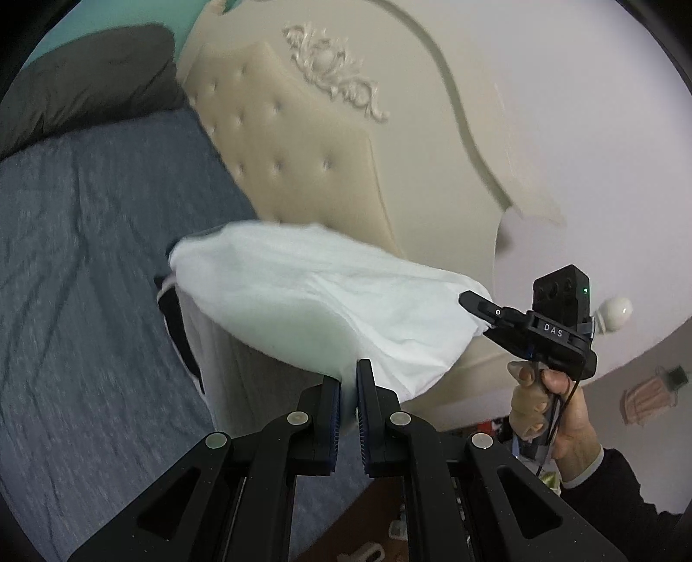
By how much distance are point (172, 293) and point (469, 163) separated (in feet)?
1.642

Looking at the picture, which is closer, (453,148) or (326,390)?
(326,390)

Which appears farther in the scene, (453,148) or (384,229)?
(384,229)

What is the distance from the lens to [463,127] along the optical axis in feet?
1.026

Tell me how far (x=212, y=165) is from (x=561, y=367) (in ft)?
2.623

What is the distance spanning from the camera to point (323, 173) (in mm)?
463

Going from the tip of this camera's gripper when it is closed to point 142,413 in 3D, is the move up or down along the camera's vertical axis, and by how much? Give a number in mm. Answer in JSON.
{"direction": "down", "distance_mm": 161}

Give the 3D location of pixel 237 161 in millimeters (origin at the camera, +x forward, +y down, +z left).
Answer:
(575, -331, 274)

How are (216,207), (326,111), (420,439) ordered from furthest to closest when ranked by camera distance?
(216,207), (326,111), (420,439)

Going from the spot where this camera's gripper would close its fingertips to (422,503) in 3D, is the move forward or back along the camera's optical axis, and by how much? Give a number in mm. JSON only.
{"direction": "back", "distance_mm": 87}

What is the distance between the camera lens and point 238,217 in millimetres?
567

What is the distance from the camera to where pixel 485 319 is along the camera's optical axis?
212 millimetres

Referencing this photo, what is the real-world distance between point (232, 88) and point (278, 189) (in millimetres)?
347

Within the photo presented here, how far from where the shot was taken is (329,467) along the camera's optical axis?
63mm

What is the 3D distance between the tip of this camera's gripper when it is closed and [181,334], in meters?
0.338

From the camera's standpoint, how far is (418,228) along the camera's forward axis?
1.406 feet

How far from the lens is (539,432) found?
0.603ft

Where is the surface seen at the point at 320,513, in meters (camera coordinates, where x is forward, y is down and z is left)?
(0.370, 0.421, 0.047)

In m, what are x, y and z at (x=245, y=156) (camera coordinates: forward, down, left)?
(0.555, -0.331, 0.246)

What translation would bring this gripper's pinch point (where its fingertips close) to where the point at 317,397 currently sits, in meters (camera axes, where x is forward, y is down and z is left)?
(-0.038, 0.004, 0.010)

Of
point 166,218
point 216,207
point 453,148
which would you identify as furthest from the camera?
point 216,207

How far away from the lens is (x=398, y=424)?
0.243 ft

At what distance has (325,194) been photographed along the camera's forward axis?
47.8 centimetres

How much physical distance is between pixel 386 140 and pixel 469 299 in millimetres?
317

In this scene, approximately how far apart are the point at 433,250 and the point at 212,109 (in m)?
0.716

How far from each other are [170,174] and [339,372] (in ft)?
2.189
